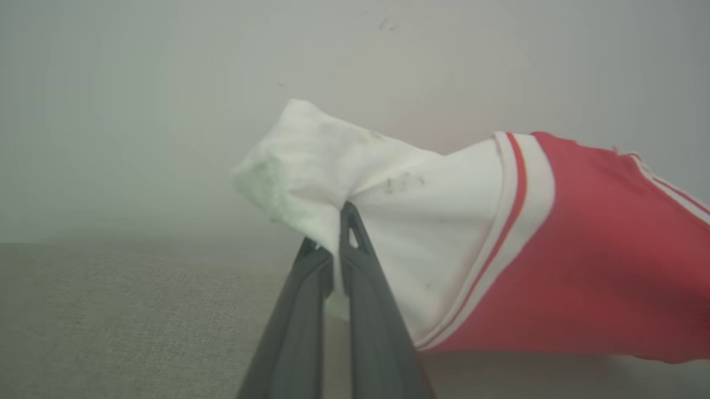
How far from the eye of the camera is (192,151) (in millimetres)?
376

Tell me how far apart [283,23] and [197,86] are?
0.132m

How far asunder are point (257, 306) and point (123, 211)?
0.313m

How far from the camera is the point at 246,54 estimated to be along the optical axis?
1.060 ft

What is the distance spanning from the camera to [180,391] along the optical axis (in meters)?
0.185

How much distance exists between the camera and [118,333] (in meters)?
0.208

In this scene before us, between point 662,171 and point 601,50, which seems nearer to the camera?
point 601,50

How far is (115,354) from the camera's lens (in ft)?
0.635

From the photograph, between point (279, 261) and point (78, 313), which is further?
point (279, 261)

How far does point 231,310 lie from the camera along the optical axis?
0.255 meters

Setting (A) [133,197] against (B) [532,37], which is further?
(A) [133,197]

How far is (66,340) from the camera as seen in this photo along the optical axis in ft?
0.628

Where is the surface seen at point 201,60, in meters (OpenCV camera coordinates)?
(-0.183, -0.166, 0.323)

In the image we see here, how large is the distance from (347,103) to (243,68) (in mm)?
132

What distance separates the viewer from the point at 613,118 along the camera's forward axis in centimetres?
38.2

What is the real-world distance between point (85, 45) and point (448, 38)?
1.419ft

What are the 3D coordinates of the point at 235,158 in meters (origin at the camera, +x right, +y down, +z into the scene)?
(-0.164, -0.056, 0.382)
